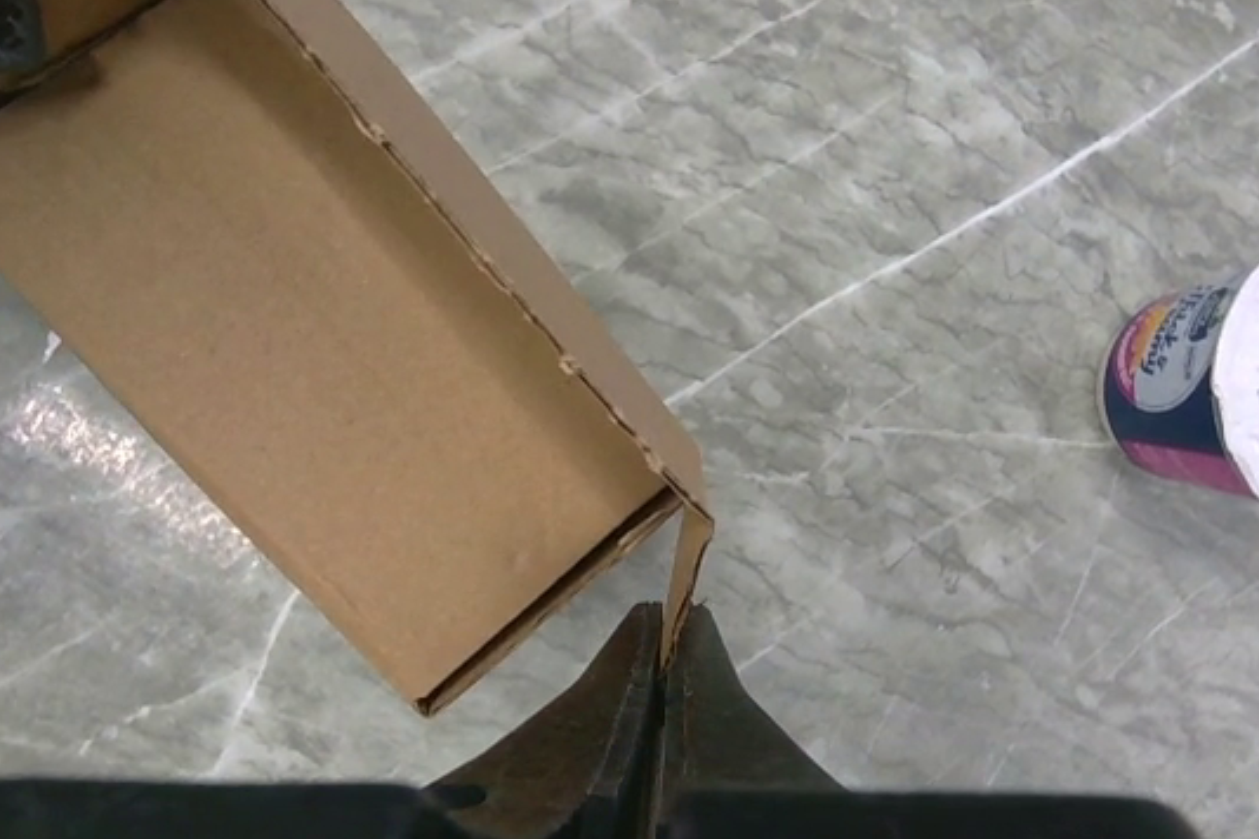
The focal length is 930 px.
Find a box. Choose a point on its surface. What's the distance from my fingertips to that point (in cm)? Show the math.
Where the fingertips would meet: pixel (667, 628), depth: about 14.9 cm
Box: pixel (220, 194), depth: about 13.5 cm
Forward = object depth - fingertip depth = 13.5 - 14.9 = -1.4 cm
Right of the fingertips: about -6.5 cm
Down from the fingertips: about -6.5 cm
Distance = sqrt(forward^2 + right^2 + down^2) = sqrt((-1.4)^2 + (-6.5)^2 + (-6.5)^2) = 9.3 cm
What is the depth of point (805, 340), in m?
0.27
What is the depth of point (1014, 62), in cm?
27.1
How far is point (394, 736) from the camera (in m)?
0.25
